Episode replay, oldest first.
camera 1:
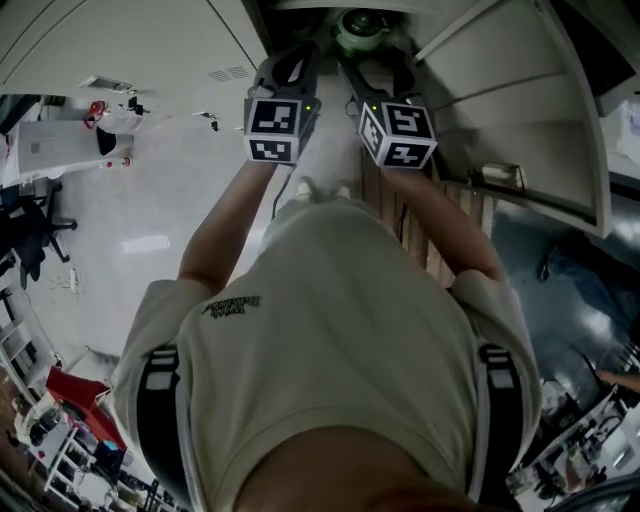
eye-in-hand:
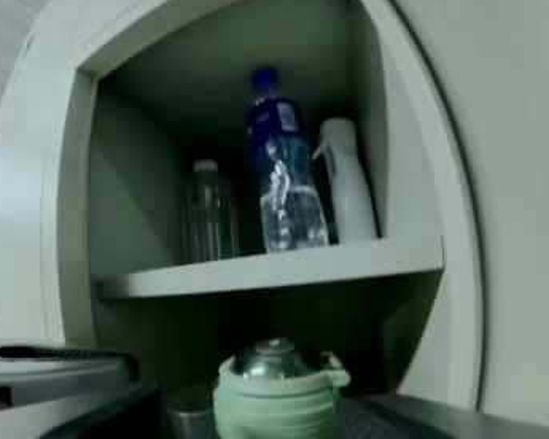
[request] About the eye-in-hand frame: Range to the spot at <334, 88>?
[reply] That's 32.9 centimetres.
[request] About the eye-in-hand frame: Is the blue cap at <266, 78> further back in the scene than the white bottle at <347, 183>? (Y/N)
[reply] N.
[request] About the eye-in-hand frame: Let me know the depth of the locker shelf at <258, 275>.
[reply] It's roughly 15.3 centimetres from the lens.
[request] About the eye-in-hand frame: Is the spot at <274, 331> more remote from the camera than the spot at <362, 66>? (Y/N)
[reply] Y.
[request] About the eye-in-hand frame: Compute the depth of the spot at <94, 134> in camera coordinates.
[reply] The spot at <94, 134> sits about 22.3 centimetres away.
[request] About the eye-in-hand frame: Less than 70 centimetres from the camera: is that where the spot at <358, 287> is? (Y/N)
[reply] Y.
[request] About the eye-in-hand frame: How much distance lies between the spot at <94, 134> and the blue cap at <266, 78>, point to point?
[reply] 20.3 centimetres
